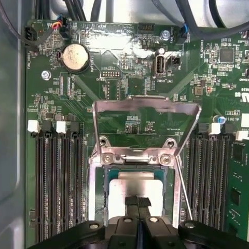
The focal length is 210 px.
depth of the coin battery @ <75, 57>
Use cm. 16.1 centimeters
Looking at the picture, what's the actual width of the coin battery @ <75, 57>, in cm? 2.4 centimeters
Please determine how far apart the coin battery @ <75, 57> and the green motherboard @ <219, 77> are. Use cm. 12.0 centimeters
